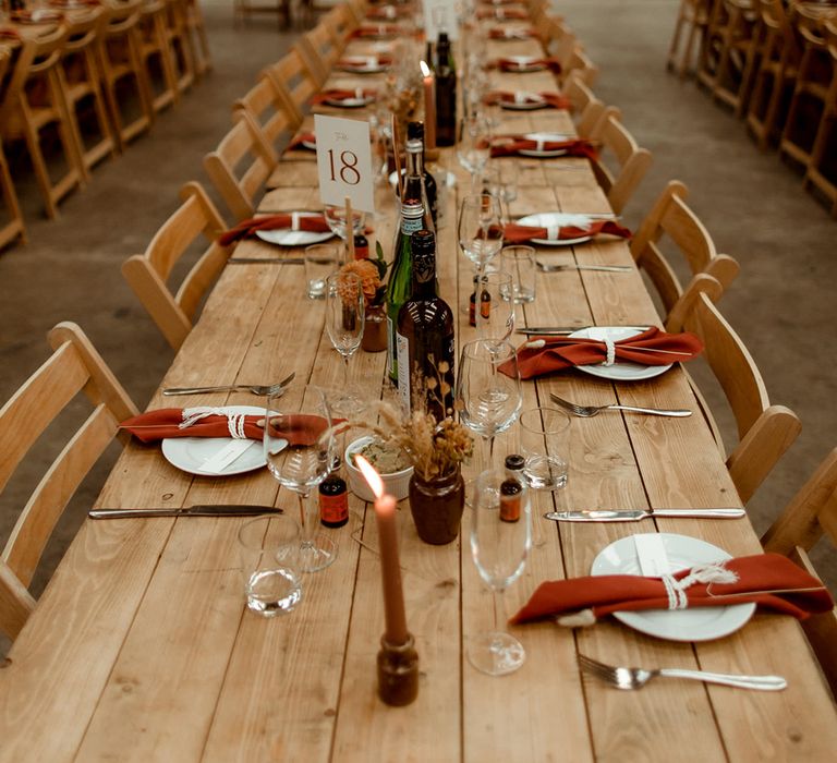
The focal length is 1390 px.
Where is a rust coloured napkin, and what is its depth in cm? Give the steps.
Location: (221, 425)
Edges: (121, 423), (326, 427)
Size in pixels = sqrt((326 - 121)^2 + (427 - 423)^2) = 205 px
Physical size ≈ 25.0 cm
Depth = focal length * physical size / size in pixels = 1390 * 25.0 / 205 = 169.5 cm
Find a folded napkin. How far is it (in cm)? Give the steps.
Location: (683, 591)
Edges: (511, 619), (821, 582)
Size in pixels = sqrt((821 - 511)^2 + (619 - 582)^2) = 312 px
Physical size ≈ 32.1 cm
Depth = focal length * physical size / size in pixels = 1390 * 32.1 / 312 = 143.0 cm
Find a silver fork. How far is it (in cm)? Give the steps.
Location: (696, 676)
Edges: (581, 667), (786, 685)
Size in pixels = sqrt((786 - 581)^2 + (685 - 667)^2) = 206 px
Physical size ≈ 20.1 cm
Depth = focal length * physical size / size in pixels = 1390 * 20.1 / 206 = 135.6 cm
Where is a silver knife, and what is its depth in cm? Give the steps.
Location: (642, 513)
Edges: (544, 516), (744, 513)
Size in pixels = sqrt((744 - 544)^2 + (516 - 513)^2) = 200 px
Physical size ≈ 22.5 cm
Depth = focal length * physical size / size in pixels = 1390 * 22.5 / 200 = 156.4 cm
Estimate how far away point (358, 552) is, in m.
1.52
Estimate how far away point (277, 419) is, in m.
1.55
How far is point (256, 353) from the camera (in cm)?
193.8
